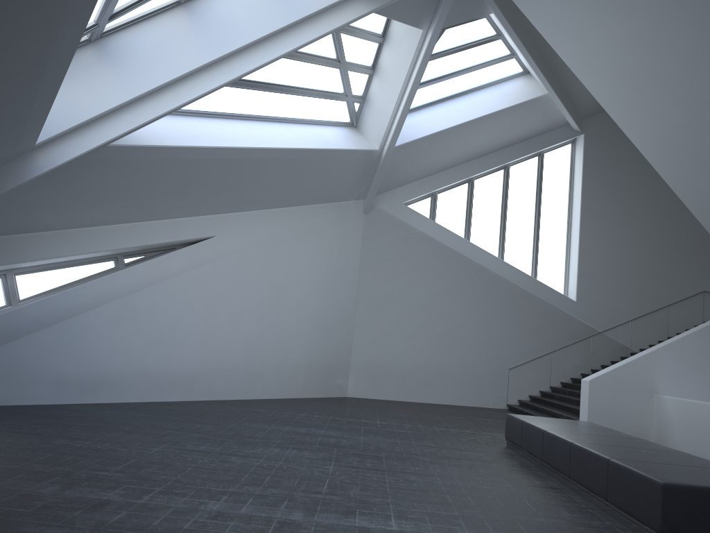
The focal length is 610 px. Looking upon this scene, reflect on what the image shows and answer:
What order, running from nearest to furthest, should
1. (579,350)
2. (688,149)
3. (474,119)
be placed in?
(688,149) → (474,119) → (579,350)

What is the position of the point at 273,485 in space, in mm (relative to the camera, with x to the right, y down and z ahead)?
(-828, 2223, 6249)

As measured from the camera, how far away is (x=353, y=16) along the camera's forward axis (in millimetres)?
11595

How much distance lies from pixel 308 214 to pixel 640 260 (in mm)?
12227

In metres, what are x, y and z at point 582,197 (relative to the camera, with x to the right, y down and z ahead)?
(7.82, -2.37, 21.10)

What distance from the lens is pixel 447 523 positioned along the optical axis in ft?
17.9

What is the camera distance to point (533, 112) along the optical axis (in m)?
19.5

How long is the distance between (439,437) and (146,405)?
5.53m

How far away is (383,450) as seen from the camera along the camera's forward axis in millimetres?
9148

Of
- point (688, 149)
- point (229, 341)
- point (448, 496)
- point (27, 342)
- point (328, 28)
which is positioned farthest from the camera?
point (229, 341)

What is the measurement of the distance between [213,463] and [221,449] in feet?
3.13

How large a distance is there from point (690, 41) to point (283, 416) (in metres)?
9.53

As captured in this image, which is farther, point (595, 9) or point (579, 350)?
point (579, 350)

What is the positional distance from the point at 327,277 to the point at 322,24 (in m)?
7.70

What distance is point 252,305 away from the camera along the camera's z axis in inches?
581

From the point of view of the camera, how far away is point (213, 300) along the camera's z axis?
13724 millimetres

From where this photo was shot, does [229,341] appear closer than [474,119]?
Yes

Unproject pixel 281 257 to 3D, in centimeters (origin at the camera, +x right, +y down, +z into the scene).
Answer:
(-188, -22, 1566)

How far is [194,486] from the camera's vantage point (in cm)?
588

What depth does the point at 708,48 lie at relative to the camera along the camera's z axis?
9171 millimetres

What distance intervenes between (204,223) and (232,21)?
4.78m

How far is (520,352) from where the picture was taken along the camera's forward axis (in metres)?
19.9

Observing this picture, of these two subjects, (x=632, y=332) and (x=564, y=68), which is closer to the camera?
(x=564, y=68)
